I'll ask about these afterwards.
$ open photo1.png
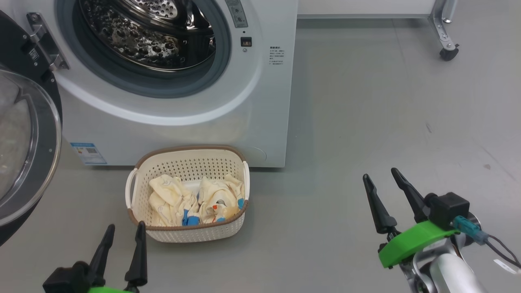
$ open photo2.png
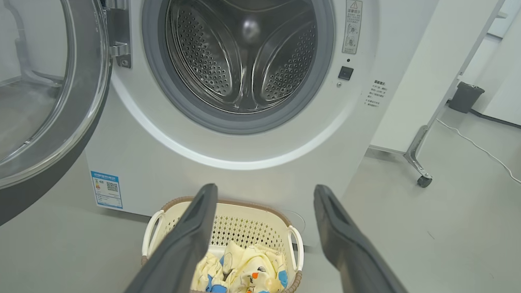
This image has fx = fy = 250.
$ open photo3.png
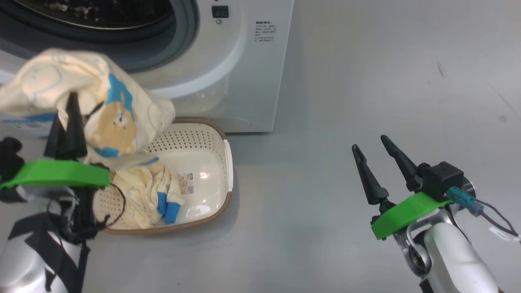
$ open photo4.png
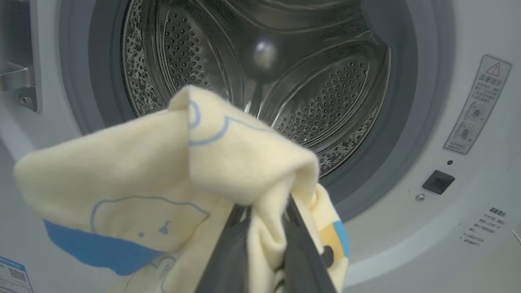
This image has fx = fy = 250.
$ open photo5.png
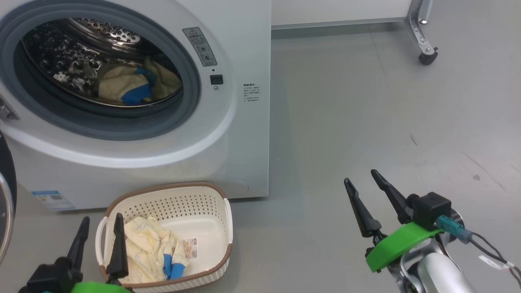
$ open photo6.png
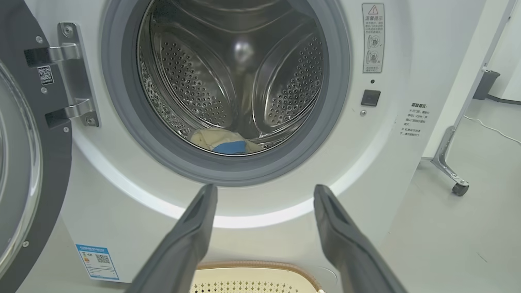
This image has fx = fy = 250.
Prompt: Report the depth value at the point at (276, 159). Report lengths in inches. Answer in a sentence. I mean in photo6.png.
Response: The point at (276, 159) sits 16.2 inches from the camera.

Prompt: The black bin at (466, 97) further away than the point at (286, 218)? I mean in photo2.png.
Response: Yes

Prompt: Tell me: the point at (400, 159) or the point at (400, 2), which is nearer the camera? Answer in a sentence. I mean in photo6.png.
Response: Between the point at (400, 159) and the point at (400, 2), the one closer to the camera is the point at (400, 2).

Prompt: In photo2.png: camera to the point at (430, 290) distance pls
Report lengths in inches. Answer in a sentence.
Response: The camera is separated from the point at (430, 290) by 26.5 inches.

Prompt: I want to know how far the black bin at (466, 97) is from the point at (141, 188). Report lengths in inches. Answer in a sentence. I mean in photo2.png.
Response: The estimated distance from the point at (141, 188) to the black bin at (466, 97) is 146.6 inches.

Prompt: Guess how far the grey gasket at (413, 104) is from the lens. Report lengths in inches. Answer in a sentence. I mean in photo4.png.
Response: From the lens, the grey gasket at (413, 104) is about 8.3 inches away.

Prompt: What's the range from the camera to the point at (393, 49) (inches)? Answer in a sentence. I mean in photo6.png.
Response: By my estimate, the point at (393, 49) is 12.7 inches from the camera.

